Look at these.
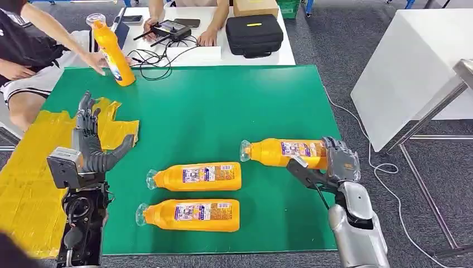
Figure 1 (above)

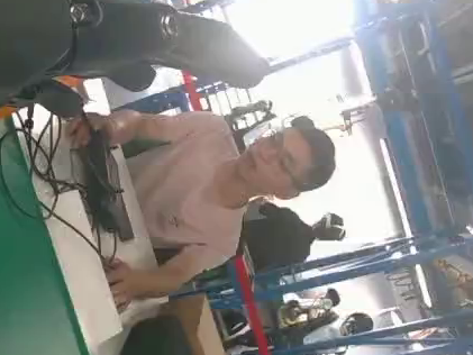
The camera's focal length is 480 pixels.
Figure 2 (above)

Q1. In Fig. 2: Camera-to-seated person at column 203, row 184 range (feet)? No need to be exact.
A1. 4

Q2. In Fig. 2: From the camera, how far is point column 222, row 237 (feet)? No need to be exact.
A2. 4

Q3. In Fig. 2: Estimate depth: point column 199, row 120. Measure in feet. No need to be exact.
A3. 5

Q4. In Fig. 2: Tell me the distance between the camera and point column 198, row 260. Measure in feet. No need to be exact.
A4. 4

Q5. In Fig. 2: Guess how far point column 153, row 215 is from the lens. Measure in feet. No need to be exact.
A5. 4

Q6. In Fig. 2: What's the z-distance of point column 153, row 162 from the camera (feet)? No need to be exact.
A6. 4

